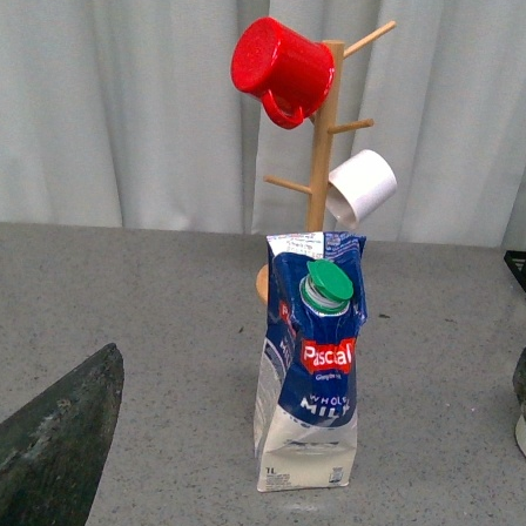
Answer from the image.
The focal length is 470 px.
Operator: What's the red mug's width?
Robot: That'd be about 9.2 cm.
